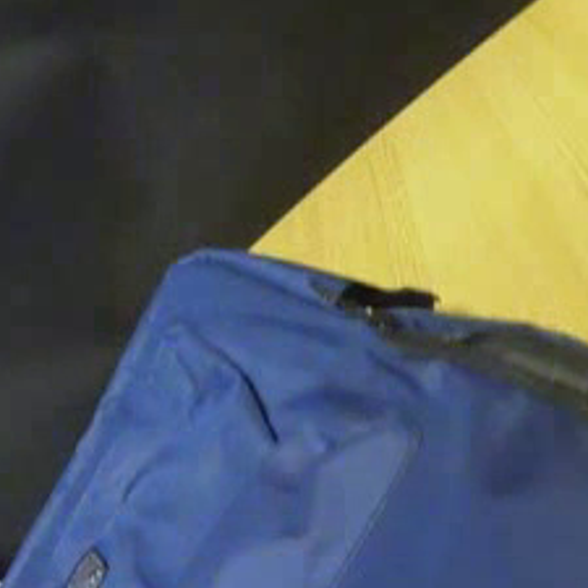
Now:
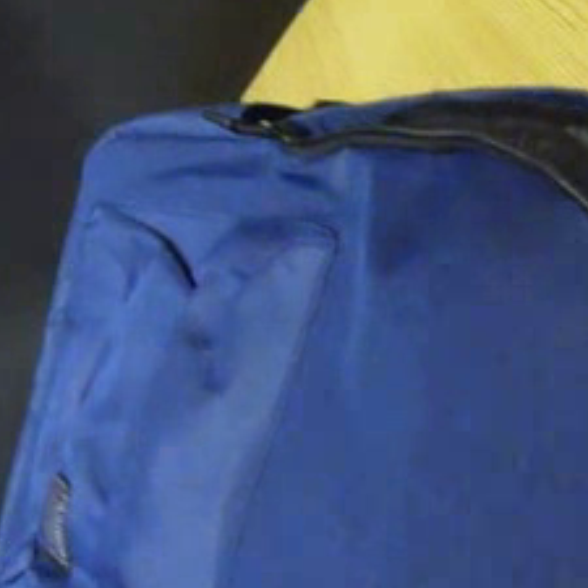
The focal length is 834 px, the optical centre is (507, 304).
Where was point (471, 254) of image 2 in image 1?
[555, 518]
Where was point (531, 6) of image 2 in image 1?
out of view
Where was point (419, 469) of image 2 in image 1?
out of view
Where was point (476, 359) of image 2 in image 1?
out of view
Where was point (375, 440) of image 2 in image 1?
out of view
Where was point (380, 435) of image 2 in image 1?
out of view
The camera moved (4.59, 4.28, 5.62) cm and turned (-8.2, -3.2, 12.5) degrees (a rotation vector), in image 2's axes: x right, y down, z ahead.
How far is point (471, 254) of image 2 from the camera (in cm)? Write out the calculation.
Same point in image 1: (555, 518)
Lens distortion: too large to triangulate
Depth by eye ≈ 18.3 cm
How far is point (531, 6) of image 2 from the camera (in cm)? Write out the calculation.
Same point in image 1: out of view, so can't triangulate
Depth by eye ≈ 36.2 cm
